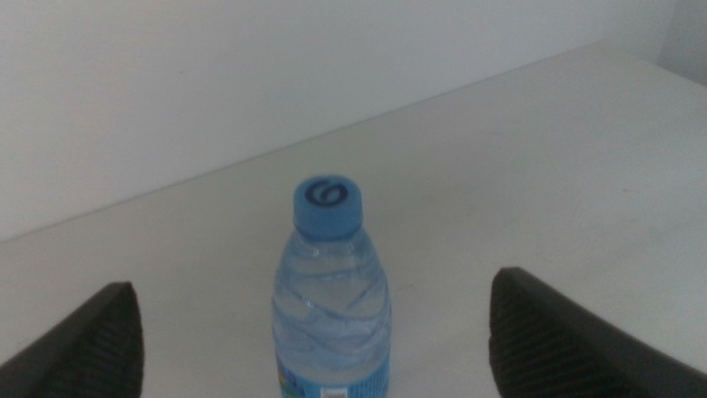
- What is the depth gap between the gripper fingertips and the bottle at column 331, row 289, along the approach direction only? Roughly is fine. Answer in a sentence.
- Along the tool axis, the bottle at column 331, row 289 sits beyond the tool tip by 5 in.
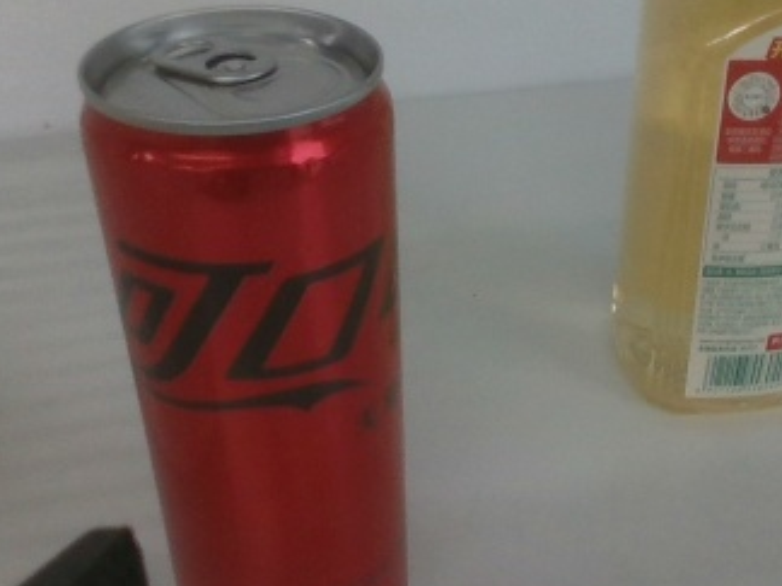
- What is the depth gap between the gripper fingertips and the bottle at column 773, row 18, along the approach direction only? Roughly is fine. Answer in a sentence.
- Along the tool axis, the bottle at column 773, row 18 sits beyond the tool tip by 7 in.
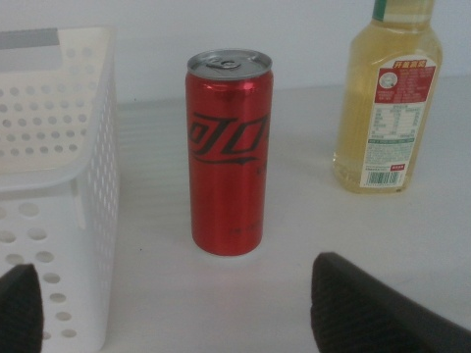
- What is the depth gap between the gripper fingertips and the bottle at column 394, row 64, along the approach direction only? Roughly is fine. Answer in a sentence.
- Along the tool axis, the bottle at column 394, row 64 sits beyond the tool tip by 9 in.
